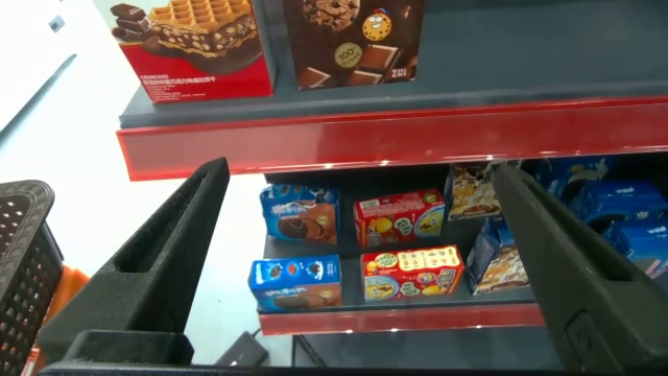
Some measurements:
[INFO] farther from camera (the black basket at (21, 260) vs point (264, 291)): Point (264, 291).
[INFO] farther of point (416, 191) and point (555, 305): Point (416, 191).
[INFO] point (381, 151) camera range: 24.7 cm.
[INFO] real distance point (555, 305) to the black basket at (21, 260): 33.1 cm.
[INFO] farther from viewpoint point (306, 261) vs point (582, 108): Point (306, 261).
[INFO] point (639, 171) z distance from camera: 51.7 cm.
